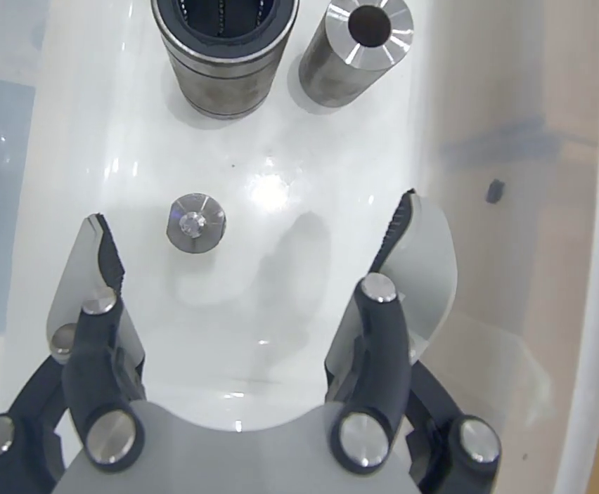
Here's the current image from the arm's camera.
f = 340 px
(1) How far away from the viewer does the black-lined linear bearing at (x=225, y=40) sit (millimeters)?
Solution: The camera is 104 mm from the black-lined linear bearing at (x=225, y=40).
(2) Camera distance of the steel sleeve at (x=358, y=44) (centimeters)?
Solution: I'd estimate 13.1 cm.
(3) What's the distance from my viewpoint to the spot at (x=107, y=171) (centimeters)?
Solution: It's roughly 16.3 cm from the lens.
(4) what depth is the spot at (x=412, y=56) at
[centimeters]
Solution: Roughly 19.0 cm from the viewpoint.
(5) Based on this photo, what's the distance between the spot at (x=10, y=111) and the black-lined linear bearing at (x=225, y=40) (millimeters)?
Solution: Somewhere around 72 mm.
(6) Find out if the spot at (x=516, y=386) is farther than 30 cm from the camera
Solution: No
